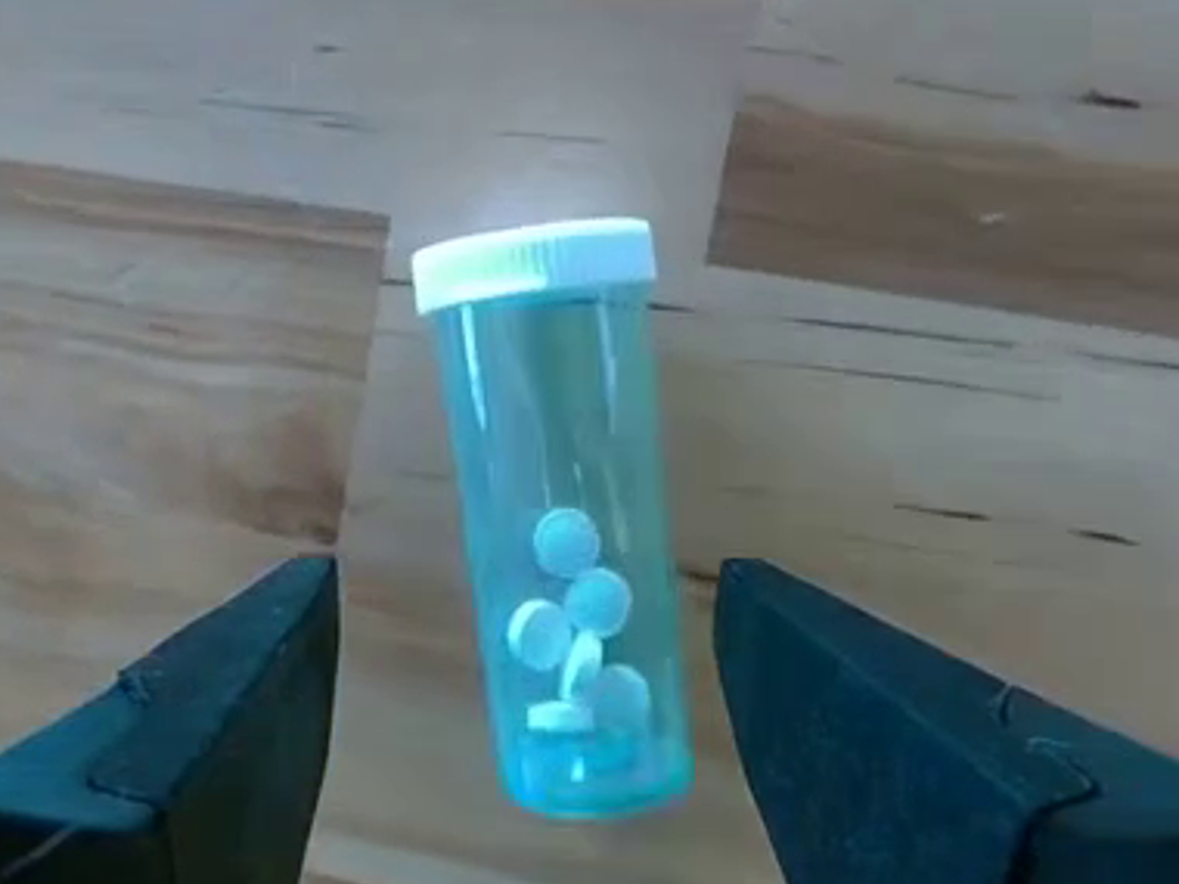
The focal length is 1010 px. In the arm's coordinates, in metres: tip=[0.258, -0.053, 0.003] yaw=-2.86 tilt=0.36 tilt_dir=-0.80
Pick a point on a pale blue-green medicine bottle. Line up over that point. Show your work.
Pale blue-green medicine bottle: pixel (525, 293)
Where the gripper would land: (549, 597)
Error right in the image ≈ -0.002 m
Error up in the image ≈ 0.034 m
Image right, in the arm's axes = (cos(yaw), sin(yaw)) = (cos(-2.86), sin(-2.86)) = (-0.961, -0.278)
Image up, in the arm's axes = (-sin(yaw), cos(yaw)) = (0.278, -0.961)
Move = error right · image right + error up · image up = -0.002 · (-0.961, -0.278) + 0.034 · (0.278, -0.961) = (0.011, -0.032) m
Goal = tip + move = (0.258, -0.053) + (0.011, -0.032) = (0.269, -0.085) m
Length of the move = √(0.011² + (-0.032)²) = 0.034 m
Lined up to begin with (within 0.02 m)? 0.034 ≥ 0.02, so no
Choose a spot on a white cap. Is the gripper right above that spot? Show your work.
White cap: pixel (575, 252)
Where the gripper would land: (549, 597)
Error right in the image ≈ 0.004 m
Error up in the image ≈ 0.038 m
Image right, in the arm's axes = (cos(yaw), sin(yaw)) = (cos(-2.86), sin(-2.86)) = (-0.961, -0.278)
Image up, in the arm's axes = (-sin(yaw), cos(yaw)) = (0.278, -0.961)
Move = error right · image right + error up · image up = 0.004 · (-0.961, -0.278) + 0.038 · (0.278, -0.961) = (0.007, -0.038) m
Goal = tip + move = (0.258, -0.053) + (0.007, -0.038) = (0.265, -0.091) m
Length of the move = √(0.007² + (-0.038)²) = 0.039 m
Lined up (within 0.02 m)? 0.039 ≥ 0.02, so no
